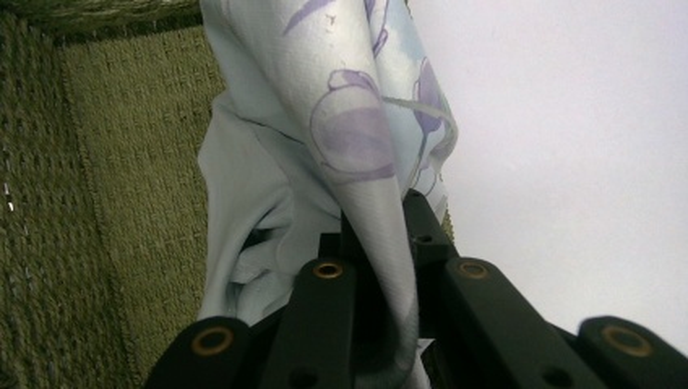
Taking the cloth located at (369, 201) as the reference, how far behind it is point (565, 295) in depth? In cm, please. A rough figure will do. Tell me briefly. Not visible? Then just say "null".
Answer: Roughly 24 cm farther from the camera.
